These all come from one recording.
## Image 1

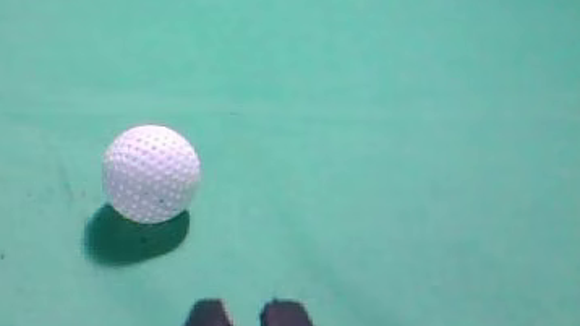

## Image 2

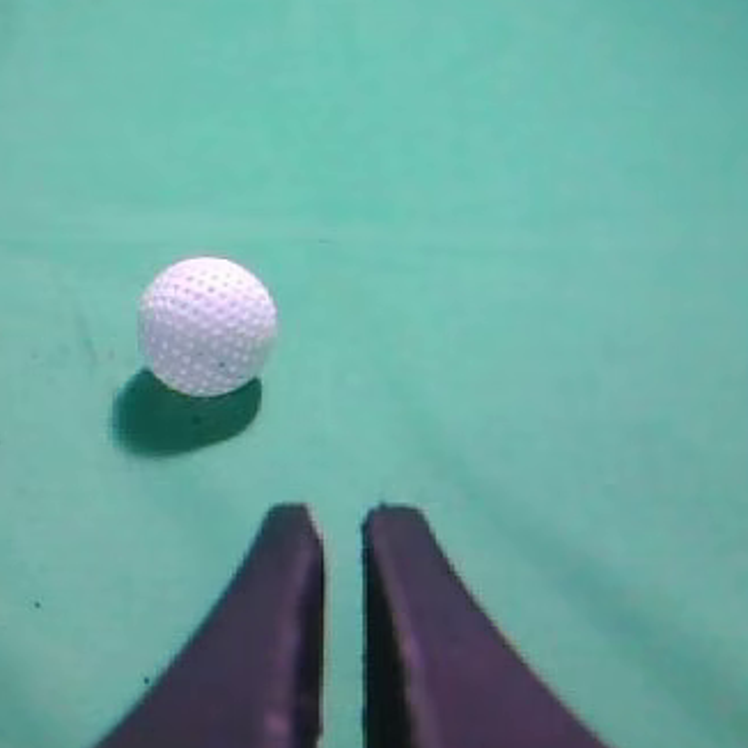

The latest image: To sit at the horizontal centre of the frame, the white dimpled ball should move right.
